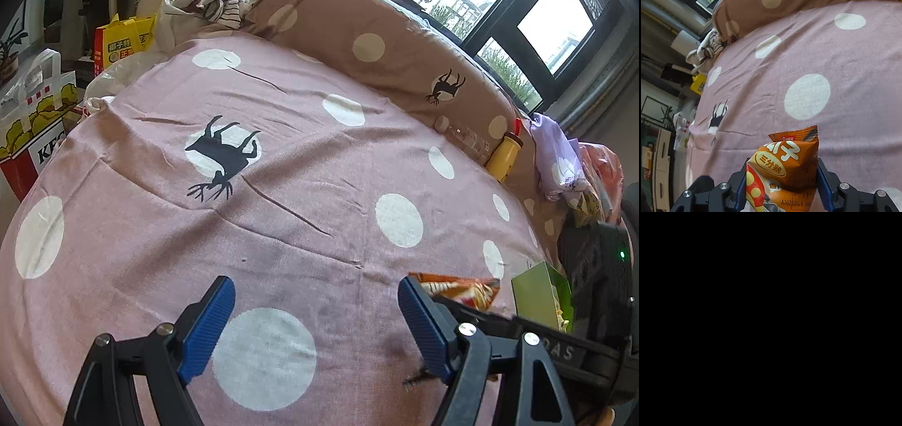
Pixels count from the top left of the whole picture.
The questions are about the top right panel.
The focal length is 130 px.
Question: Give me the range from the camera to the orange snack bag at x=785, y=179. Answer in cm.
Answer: Approx. 8 centimetres

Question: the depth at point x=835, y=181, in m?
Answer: Approx. 0.07 metres

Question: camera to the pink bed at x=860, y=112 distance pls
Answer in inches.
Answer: Approx. 5 inches

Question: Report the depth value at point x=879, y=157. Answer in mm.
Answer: Approx. 93 millimetres

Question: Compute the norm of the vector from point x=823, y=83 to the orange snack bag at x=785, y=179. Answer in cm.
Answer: Approx. 14 centimetres

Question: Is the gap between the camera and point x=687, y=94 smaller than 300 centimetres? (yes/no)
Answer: Yes

